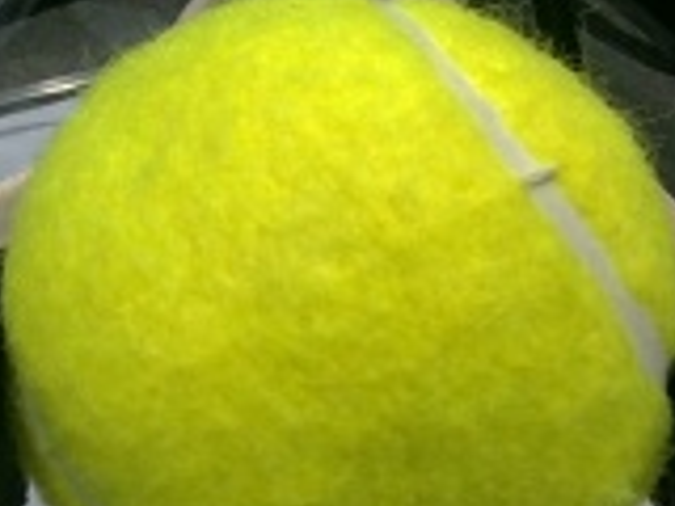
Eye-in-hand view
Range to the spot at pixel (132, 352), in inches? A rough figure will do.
~3 in
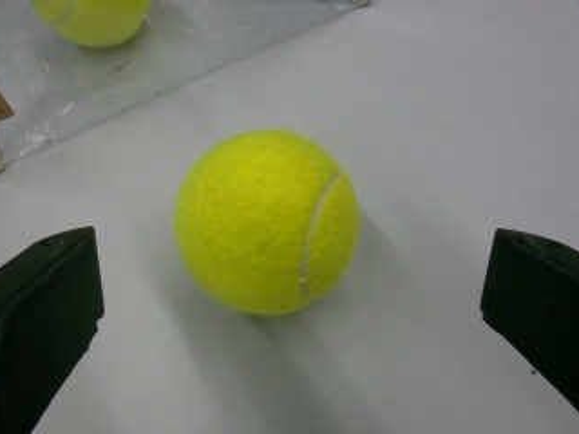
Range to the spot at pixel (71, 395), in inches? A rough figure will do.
~6 in
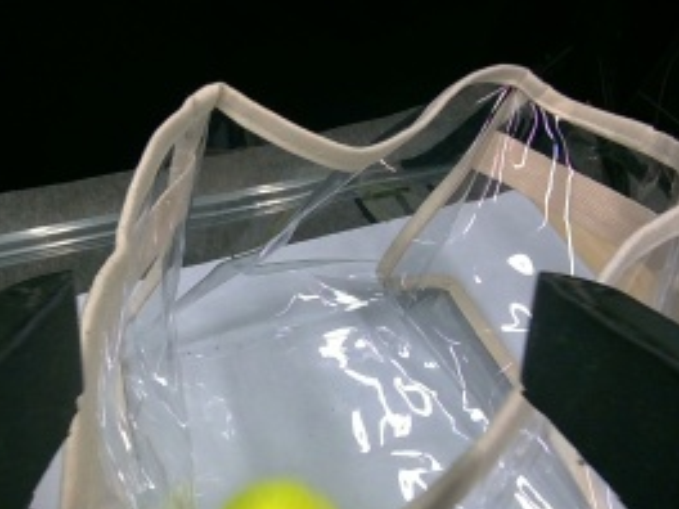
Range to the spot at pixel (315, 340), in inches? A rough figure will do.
~15 in
